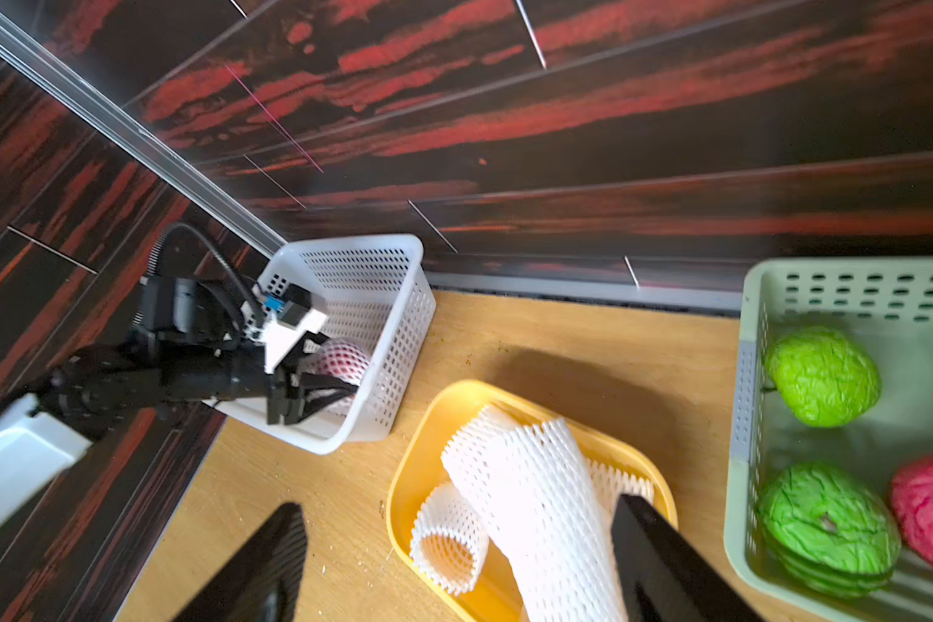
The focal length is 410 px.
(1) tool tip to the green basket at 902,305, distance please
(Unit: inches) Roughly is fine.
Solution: about 15in
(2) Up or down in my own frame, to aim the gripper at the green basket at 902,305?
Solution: down
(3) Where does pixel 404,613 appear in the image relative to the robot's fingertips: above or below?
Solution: below
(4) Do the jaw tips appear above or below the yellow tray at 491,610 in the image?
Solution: above
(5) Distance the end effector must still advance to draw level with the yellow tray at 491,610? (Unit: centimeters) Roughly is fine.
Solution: about 13cm
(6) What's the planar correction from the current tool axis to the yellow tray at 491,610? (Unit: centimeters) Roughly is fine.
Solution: 3cm to the right / 29cm down
